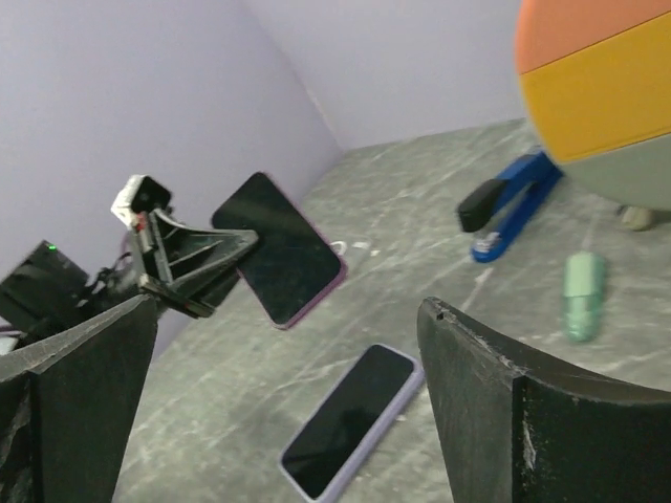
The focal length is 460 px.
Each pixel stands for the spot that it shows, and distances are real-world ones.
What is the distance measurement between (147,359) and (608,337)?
332 millimetres

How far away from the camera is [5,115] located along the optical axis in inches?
25.31

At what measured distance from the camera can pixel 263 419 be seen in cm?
49.4

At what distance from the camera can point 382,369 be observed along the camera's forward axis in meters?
0.432

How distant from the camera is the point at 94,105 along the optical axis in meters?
0.712

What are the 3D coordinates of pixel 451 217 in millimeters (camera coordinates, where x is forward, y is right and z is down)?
(571, 141, -42)

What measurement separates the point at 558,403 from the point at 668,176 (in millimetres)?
352

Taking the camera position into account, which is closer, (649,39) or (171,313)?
(649,39)

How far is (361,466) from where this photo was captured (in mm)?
381

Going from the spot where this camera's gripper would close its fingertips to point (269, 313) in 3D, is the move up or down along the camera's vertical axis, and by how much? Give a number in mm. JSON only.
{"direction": "down", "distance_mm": 29}

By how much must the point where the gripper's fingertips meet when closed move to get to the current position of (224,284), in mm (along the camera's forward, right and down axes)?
(236, -79, 10)

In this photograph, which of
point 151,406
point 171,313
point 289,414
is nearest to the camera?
point 289,414

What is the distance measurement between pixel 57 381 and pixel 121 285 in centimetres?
32.8

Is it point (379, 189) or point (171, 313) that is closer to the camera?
point (379, 189)

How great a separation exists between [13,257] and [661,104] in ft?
2.609

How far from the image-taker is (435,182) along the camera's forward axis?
0.653m

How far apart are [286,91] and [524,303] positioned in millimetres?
677

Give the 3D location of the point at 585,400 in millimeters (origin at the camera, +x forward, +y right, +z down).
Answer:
(65, 34, 21)

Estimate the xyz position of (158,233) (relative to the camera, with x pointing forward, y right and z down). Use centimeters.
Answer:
(39.8, -15.9, -1.6)

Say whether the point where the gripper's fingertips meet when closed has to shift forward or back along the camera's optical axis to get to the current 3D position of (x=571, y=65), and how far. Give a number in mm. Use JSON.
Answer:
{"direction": "forward", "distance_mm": 166}

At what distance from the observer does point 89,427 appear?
100 millimetres

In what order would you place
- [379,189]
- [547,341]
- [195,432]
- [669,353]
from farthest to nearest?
[379,189]
[195,432]
[547,341]
[669,353]

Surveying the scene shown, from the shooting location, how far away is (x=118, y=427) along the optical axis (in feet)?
0.379

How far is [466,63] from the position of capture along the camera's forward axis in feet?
2.113

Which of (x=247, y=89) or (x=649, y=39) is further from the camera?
(x=247, y=89)

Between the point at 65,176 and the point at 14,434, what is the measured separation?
74.2 centimetres

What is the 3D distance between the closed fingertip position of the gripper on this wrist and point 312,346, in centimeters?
40.3
